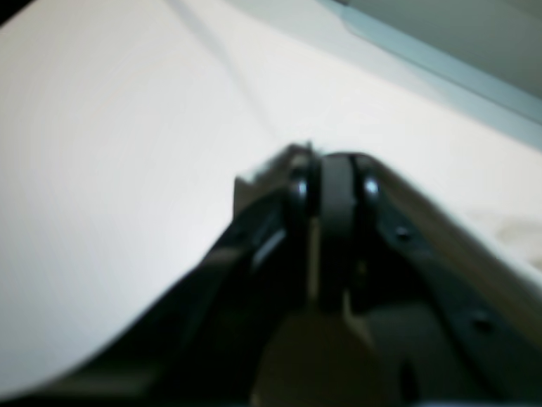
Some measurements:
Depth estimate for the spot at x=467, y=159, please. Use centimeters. 45.5 centimeters
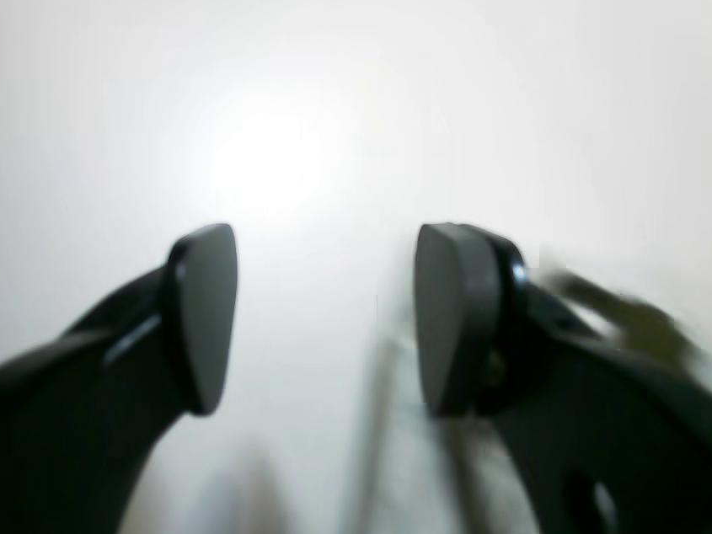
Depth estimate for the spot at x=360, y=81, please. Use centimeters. 27.4 centimeters
